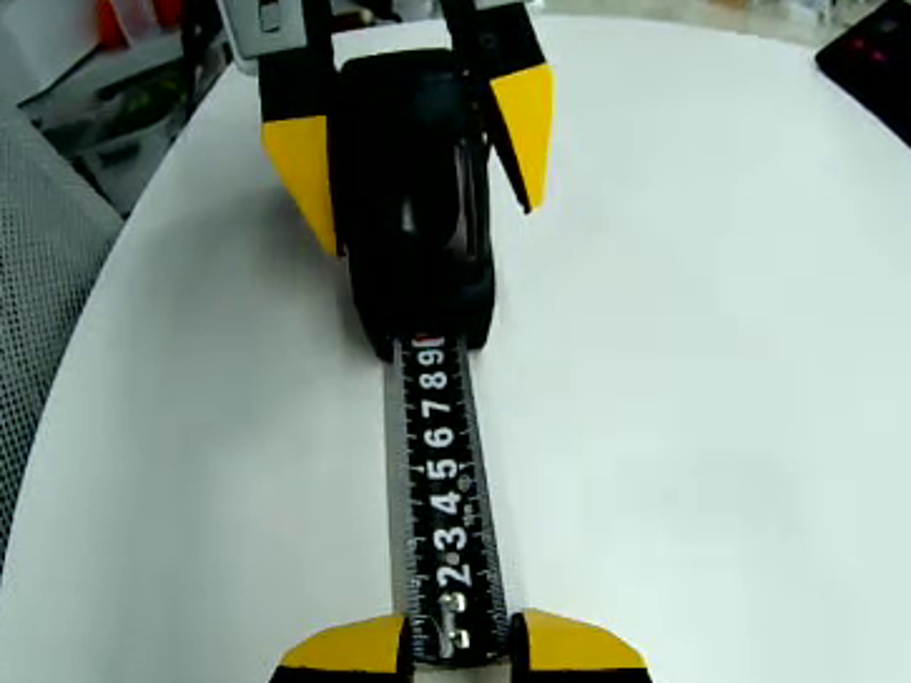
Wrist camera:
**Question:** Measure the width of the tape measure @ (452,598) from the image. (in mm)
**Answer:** Close to 24 mm.

